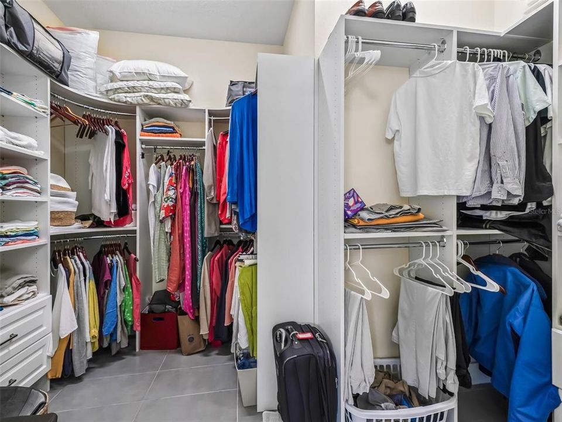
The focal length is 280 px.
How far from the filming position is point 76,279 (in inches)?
79.2

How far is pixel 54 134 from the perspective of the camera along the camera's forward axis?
2.44 m

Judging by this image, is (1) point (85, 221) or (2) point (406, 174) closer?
(2) point (406, 174)

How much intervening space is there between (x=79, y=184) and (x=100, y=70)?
3.39 ft

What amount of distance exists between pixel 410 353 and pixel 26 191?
2.35 meters

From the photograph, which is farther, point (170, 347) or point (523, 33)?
point (170, 347)

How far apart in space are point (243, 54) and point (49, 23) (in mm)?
1672

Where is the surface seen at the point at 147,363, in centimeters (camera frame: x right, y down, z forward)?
(-106, 121, 222)

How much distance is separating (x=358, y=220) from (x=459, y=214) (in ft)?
2.48

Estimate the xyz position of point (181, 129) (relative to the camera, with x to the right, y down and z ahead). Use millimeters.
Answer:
(-1004, -821, 2828)

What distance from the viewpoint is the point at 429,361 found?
1.34 metres

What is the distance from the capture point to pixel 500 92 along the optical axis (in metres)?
1.38

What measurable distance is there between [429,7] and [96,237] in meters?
2.99

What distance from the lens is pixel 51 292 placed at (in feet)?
6.72

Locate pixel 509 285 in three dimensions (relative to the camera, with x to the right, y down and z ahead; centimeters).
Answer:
(122, 40, 151)

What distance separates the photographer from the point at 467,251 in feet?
6.26

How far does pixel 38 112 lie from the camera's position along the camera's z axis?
1743mm

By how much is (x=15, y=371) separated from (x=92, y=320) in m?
0.54

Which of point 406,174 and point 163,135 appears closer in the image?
point 406,174

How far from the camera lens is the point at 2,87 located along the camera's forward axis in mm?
1561

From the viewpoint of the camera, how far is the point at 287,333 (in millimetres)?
1460
